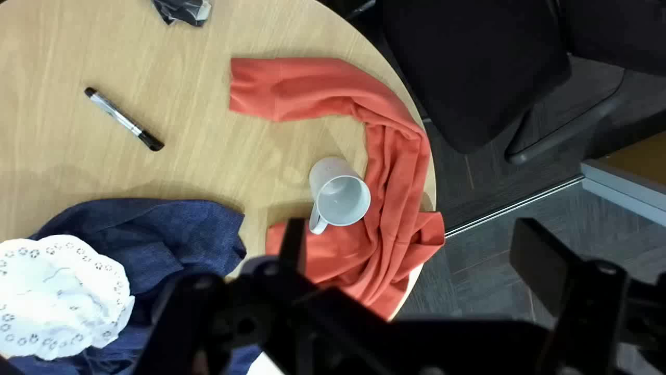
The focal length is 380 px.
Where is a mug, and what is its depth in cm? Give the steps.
Position in the image: (340, 194)
Edge pixels: (339, 157), (340, 226)
Apparent size = √((340 - 339)² + (226 - 157)²) = 69 px
True size ≈ 12.6 cm
Distance = focal length × true size / apparent size = 380 × 12.6 / 69 = 69.4 cm
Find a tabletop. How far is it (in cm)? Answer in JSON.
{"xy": [208, 146], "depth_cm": 68.1}
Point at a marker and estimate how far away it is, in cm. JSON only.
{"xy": [125, 120], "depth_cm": 61.6}
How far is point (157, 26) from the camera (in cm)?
59.6
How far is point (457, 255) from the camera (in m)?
1.865
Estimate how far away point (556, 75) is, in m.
1.089
